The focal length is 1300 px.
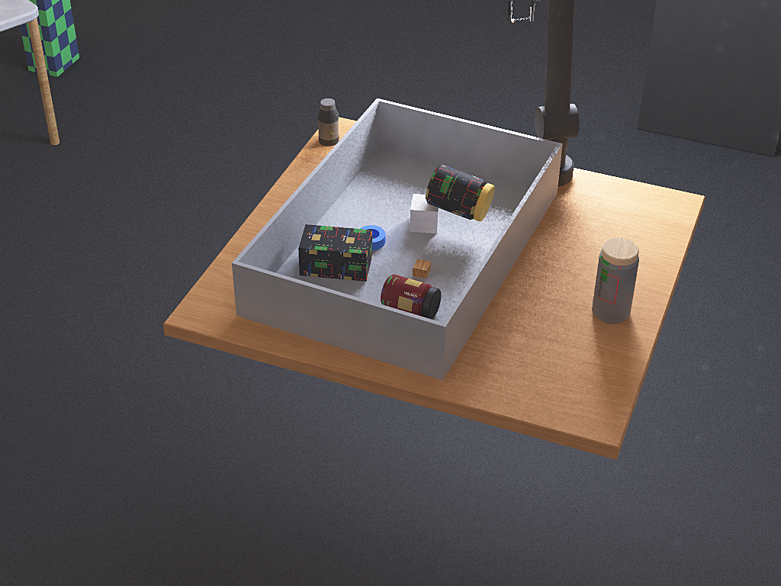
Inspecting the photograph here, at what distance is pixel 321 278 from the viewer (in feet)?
7.893

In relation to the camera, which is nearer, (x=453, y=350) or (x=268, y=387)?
(x=453, y=350)

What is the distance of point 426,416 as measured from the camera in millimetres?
3165

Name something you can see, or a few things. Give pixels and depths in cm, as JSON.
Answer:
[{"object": "cube", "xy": [423, 215], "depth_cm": 249.0}]

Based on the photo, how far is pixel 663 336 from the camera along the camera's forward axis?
3398 millimetres

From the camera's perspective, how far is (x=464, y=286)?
2392 mm

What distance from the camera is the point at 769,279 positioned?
11.750ft

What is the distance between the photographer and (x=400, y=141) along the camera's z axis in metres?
2.705

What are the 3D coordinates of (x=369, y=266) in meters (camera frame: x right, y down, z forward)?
(-0.039, -0.049, 2.427)

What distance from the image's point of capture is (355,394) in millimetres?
3223

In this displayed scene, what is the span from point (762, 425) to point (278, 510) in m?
1.184

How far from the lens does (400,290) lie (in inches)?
90.22

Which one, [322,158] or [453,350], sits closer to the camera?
[453,350]

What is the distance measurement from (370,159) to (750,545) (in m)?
1.189

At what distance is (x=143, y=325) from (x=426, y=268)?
1249mm

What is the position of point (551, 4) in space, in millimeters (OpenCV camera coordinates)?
(305, -544, 2459)

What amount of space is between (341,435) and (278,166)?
3.796 feet

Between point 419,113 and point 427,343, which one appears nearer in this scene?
point 427,343
